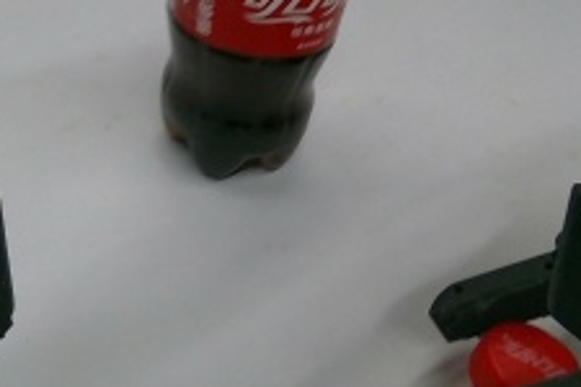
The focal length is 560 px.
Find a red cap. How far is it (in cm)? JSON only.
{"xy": [517, 357], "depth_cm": 16.8}
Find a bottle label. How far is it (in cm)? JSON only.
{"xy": [256, 6], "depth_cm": 16.8}
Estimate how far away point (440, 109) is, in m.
0.289
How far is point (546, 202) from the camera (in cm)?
25.8
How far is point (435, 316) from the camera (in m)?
0.185
